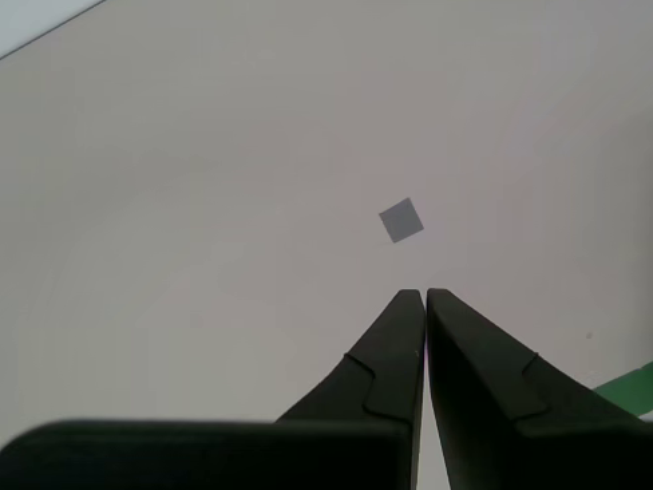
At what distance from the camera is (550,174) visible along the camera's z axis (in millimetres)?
322

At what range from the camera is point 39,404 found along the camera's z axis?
400 millimetres

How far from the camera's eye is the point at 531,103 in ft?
1.07

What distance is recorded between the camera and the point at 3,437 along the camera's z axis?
1.331ft

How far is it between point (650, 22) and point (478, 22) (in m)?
0.11

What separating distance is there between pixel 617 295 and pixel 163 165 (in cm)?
31.9

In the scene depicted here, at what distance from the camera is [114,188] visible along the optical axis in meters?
0.40

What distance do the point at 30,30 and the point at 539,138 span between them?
37.7 centimetres

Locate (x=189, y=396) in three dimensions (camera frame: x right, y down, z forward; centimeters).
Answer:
(-9.3, 10.4, 37.3)

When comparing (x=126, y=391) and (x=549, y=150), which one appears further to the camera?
(x=126, y=391)

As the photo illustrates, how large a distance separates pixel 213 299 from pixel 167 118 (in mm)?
136

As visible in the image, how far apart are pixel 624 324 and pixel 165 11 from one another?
386 millimetres

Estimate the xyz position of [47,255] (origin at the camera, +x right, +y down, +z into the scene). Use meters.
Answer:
(-0.206, 0.007, 0.407)

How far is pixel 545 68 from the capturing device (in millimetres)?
326

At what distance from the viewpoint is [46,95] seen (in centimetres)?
41.5

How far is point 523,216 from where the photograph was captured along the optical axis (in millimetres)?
325

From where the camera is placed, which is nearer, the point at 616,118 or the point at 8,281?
the point at 616,118

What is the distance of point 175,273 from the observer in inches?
14.99

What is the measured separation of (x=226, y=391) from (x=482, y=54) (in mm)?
285

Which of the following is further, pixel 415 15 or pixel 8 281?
pixel 8 281

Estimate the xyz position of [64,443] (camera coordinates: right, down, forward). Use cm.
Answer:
(-1.7, 1.3, 3.6)
